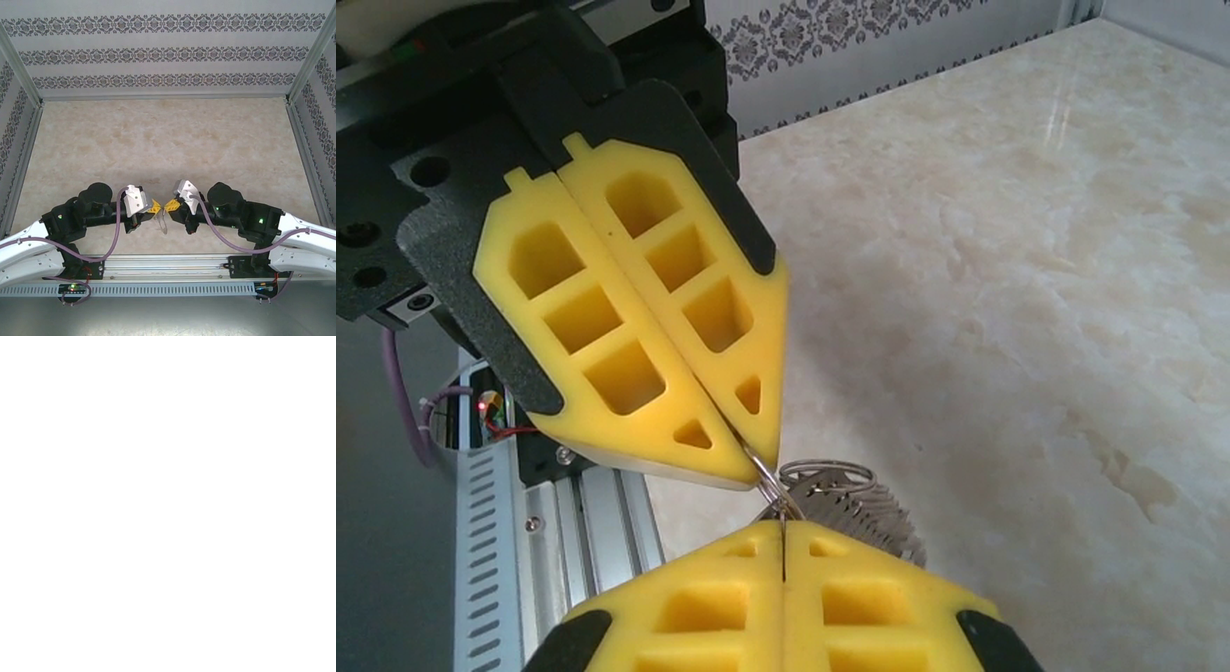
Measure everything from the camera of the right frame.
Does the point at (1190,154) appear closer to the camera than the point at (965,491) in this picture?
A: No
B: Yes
A
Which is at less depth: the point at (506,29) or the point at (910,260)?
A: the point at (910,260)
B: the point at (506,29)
B
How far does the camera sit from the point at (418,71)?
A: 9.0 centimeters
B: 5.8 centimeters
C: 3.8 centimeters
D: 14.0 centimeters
A
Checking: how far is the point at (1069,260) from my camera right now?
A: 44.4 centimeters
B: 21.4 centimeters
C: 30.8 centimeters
A
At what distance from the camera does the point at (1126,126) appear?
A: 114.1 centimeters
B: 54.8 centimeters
B
